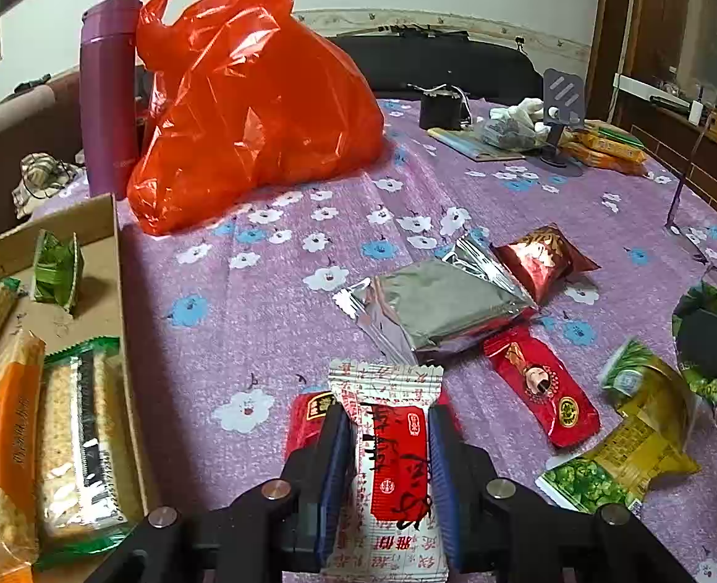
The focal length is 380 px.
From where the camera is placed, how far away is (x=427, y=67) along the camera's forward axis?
1.305 meters

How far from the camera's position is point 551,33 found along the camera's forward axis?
1316mm

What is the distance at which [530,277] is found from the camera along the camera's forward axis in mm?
216

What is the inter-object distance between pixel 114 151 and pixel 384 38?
54.52 inches

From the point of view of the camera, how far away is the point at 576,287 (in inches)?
9.00

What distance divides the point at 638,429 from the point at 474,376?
3.29 inches

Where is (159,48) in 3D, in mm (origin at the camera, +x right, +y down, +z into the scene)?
(-201, -242, 281)

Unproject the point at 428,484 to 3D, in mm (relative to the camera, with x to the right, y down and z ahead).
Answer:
(19, 55, 97)

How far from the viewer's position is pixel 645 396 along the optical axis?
141 millimetres

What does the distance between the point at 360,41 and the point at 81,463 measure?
63.06 inches

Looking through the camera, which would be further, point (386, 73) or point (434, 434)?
point (386, 73)

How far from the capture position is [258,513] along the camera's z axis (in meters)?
0.069

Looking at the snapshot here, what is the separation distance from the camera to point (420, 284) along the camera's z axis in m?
0.194

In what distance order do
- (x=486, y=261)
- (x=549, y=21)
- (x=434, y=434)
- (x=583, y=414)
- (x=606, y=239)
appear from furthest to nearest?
(x=549, y=21)
(x=606, y=239)
(x=486, y=261)
(x=583, y=414)
(x=434, y=434)

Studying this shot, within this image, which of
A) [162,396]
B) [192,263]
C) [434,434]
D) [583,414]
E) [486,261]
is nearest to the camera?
[434,434]

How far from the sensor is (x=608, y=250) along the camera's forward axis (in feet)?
0.867

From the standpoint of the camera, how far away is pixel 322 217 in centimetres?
28.8

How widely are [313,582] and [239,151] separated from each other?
292mm

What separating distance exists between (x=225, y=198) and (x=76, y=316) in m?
0.153

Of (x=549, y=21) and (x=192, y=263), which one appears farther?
(x=549, y=21)

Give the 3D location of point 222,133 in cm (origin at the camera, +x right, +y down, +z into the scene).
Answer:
(-11.0, -12.8, 27.3)

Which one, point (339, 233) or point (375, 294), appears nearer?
point (375, 294)

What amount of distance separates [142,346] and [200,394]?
0.054m
